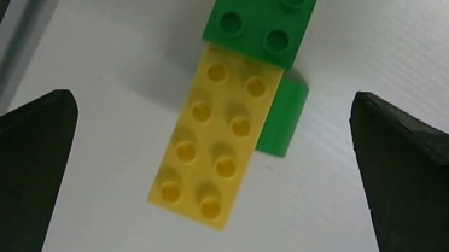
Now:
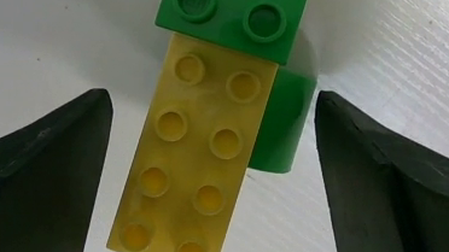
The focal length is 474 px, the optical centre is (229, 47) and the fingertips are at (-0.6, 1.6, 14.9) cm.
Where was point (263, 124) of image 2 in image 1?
[269, 116]
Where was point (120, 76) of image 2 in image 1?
[160, 86]
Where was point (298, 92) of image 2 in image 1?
[296, 94]
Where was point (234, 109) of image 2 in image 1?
[249, 102]
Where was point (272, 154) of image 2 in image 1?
[274, 141]
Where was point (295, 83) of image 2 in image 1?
[294, 88]
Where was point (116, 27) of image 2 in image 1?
[159, 49]
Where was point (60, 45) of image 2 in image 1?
[116, 65]
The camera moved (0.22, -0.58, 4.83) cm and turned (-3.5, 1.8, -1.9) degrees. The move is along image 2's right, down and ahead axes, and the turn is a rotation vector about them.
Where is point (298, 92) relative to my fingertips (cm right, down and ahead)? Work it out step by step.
Same point in image 1: (296, 94)
Lens distortion: small
With the camera's turn undone = (296, 94) rotated by (3.5, -1.8, 1.9) degrees = (280, 67)
Shift in y = 67 - 92 = -25 px
Pixels from centre = 67 - 47 = 20 px
Depth = (focal length * move down - pixels from centre * move ahead) / shift = (474 * (-0.58) - 20 * 4.83) / (-25) = (-274.92 - 96.6) / (-25) = -371.52 / (-25) = 14.9 cm
Right of the camera = (x - centre x) * depth / focal length = (298 - 229) * 14.9 / 474 = 2.2 cm
Down from the camera = (y - centre y) * depth / focal length = (92 - 47) * 14.9 / 474 = 1.4 cm
Offset = (right, down, depth) - fingertips = (2.2, 1.4, 14.9) - (-0.6, 1.6, 14.9) = (2.8, -0.2, 0.0) cm
Between the fingers? maybe
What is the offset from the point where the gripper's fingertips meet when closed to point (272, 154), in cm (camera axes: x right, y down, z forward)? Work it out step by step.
Same point in image 1: (274, 141)
Lens distortion: small
With the camera's turn undone = (274, 141) rotated by (3.5, -1.8, 1.9) degrees = (256, 112)
Shift in y = 112 - 154 = -42 px
Pixels from centre = 112 - 47 = 65 px
Depth = (focal length * move down - pixels from centre * move ahead) / shift = (474 * (-0.58) - 65 * 4.83) / (-42) = (-274.92 - 313.95) / (-42) = -588.87 / (-42) = 14.0 cm
Right of the camera = (x - centre x) * depth / focal length = (272 - 229) * 14.0 / 474 = 1.3 cm
Down from the camera = (y - centre y) * depth / focal length = (154 - 47) * 14.0 / 474 = 3.2 cm
Offset = (right, down, depth) - fingertips = (1.3, 3.2, 14.0) - (-0.6, 1.6, 14.9) = (1.9, 1.6, -0.9) cm
Between the fingers? yes
